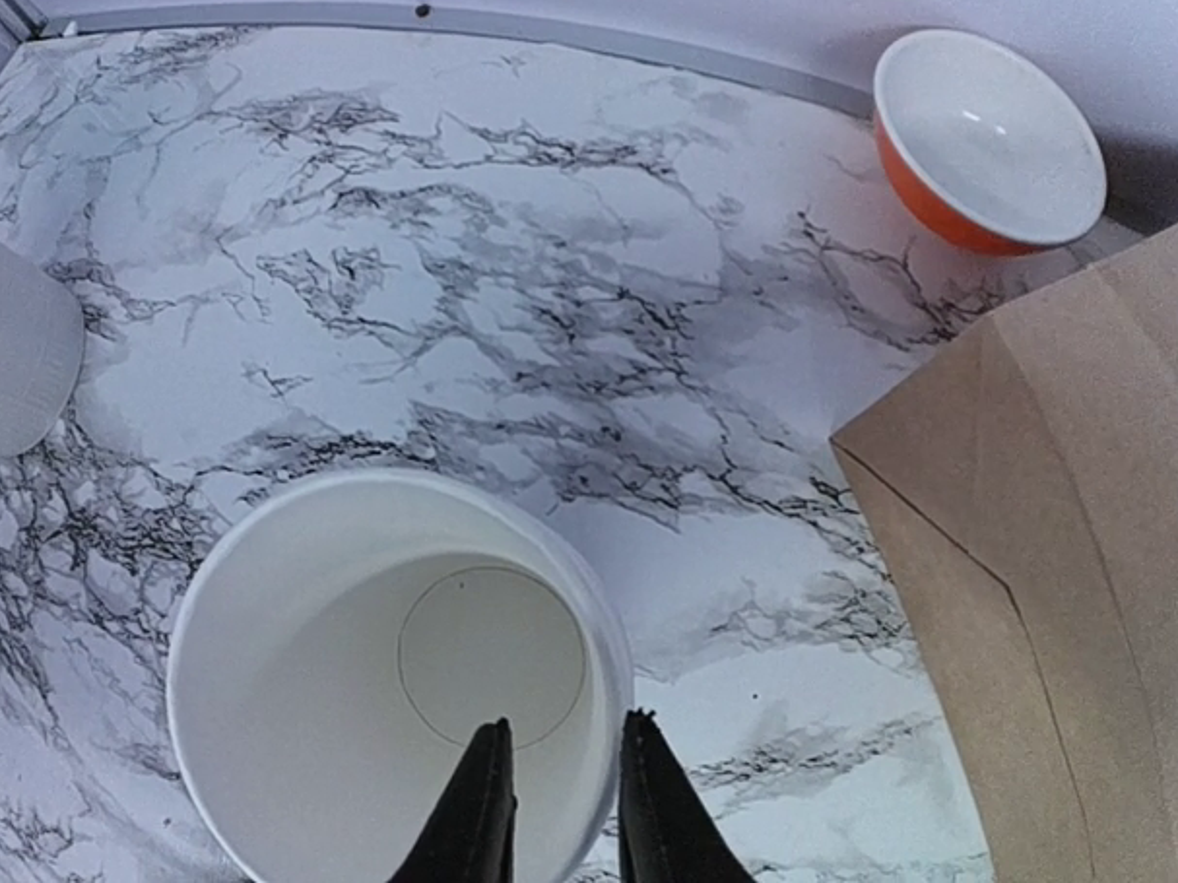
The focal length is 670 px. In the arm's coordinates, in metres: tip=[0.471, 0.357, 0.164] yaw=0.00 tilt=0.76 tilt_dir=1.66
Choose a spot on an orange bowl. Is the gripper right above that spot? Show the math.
Orange bowl: at (986, 140)
Spot straight below the gripper: (594, 669)
Gap right in the picture ≈ 0.198 m
Gap up in the picture ≈ 0.221 m
Picture right, in the arm's axes = (cos(yaw), sin(yaw)) = (cos(0.00), sin(0.00)) = (1.000, 0.000)
Picture up, in the arm's axes = (-sin(yaw), cos(yaw)) = (0.000, 1.000)
Move = gap right · picture right + gap up · picture up = 0.198 · (1.000, 0.000) + 0.221 · (0.000, 1.000) = (0.198, 0.221) m
Goal = tip + move = (0.471, 0.357) + (0.198, 0.221) = (0.669, 0.578) m
Length of the move = √(0.198² + 0.221²) = 0.297 m
Lined up (within 0.02 m)? 0.297 ≥ 0.02, so no
